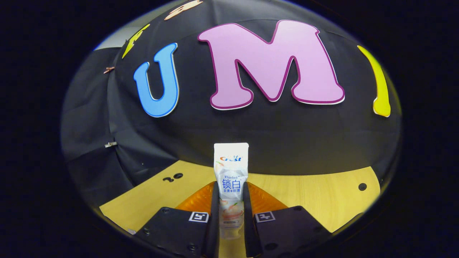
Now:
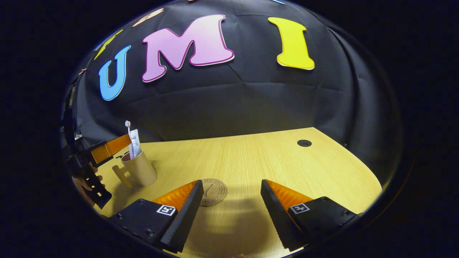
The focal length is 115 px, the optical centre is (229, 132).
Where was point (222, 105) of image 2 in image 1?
[315, 152]
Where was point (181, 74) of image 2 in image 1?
[275, 109]
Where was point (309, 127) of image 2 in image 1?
[367, 167]
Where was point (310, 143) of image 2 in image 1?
[365, 187]
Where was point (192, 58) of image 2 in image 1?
[296, 88]
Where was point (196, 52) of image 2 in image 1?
[301, 79]
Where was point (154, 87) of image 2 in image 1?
[230, 118]
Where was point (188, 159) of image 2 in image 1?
hidden
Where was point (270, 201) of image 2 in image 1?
on the gripper
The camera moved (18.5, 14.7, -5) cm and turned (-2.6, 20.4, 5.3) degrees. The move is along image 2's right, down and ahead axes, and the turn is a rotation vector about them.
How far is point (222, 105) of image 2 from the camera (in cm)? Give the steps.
Same point in image 1: (315, 152)
Lens distortion: too large to triangulate
Depth ≈ 41.6 cm
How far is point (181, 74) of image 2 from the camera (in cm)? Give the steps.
Same point in image 1: (275, 109)
Lens distortion: too large to triangulate
Depth ≈ 33.2 cm
